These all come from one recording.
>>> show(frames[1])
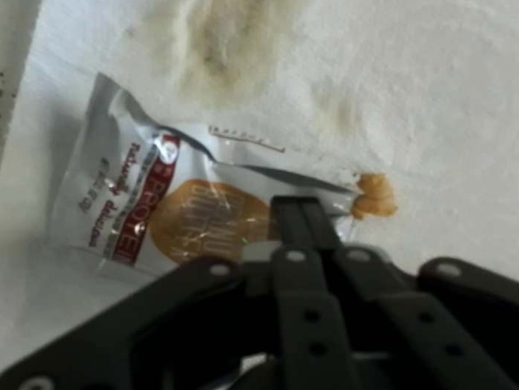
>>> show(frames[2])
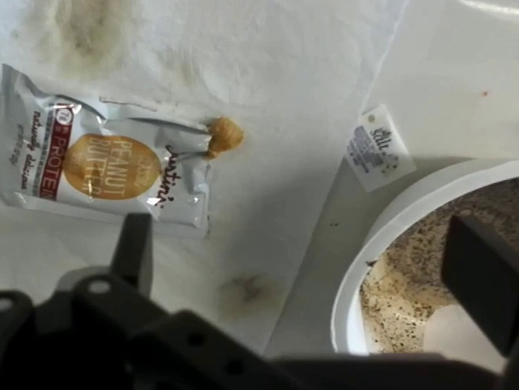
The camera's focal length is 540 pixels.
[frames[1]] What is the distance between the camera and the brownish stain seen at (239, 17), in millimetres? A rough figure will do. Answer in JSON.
{"answer_mm": 167}
